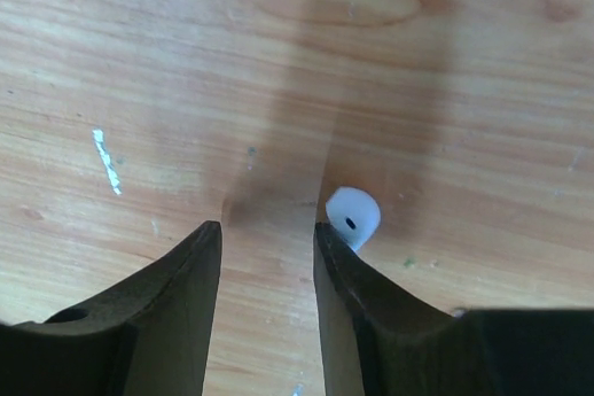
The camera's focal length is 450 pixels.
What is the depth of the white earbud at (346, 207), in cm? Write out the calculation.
Actual size ≈ 1.9 cm
Edge pixels: (332, 193), (373, 234)
Size in the image = √((373 − 332)² + (234 − 193)²) = 58 px
Depth = focal length × actual size / size in the image = 450 × 1.9 / 58 = 14.7 cm
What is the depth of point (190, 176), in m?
0.147
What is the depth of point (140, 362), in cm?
6.6
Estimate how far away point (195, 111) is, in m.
0.133
